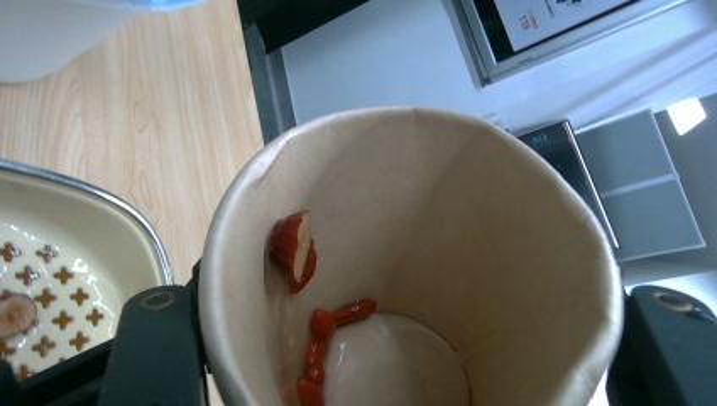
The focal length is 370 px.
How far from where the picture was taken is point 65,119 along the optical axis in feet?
0.915

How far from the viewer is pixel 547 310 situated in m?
0.080

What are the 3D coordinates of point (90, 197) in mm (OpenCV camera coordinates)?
(-111, -2, 152)

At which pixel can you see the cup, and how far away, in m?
[474, 222], 0.105 m

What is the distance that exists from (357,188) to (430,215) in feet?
0.086

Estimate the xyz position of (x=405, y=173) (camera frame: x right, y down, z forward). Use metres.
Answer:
(0.014, -0.008, 0.107)

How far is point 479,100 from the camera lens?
4.506ft

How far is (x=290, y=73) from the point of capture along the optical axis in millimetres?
1741

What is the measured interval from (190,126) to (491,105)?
1205 millimetres

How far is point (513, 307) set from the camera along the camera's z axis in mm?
92

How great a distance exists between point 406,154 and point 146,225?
131mm

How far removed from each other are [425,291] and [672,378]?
87mm

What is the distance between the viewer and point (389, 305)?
14.4cm

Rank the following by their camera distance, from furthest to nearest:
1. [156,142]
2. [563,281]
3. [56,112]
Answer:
[156,142], [56,112], [563,281]

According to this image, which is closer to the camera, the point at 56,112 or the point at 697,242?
the point at 56,112

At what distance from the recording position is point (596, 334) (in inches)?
2.44

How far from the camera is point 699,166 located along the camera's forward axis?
1.668 m

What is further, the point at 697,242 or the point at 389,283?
the point at 697,242
